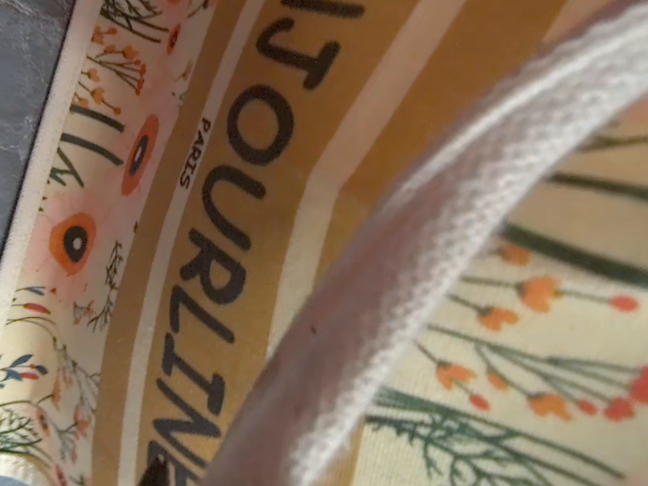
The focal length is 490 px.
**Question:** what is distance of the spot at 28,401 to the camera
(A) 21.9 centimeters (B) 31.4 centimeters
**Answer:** A

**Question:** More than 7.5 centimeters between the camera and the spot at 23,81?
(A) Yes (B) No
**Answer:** A

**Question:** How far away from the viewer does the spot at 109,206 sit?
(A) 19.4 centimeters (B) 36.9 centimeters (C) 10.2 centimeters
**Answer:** A

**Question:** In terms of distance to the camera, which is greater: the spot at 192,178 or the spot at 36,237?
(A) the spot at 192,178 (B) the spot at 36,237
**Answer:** B

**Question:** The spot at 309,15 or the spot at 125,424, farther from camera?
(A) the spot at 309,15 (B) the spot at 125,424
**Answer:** B

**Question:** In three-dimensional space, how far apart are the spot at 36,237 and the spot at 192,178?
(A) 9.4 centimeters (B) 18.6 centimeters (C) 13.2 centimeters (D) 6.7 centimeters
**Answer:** A

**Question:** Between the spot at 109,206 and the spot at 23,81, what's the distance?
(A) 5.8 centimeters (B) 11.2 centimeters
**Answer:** A

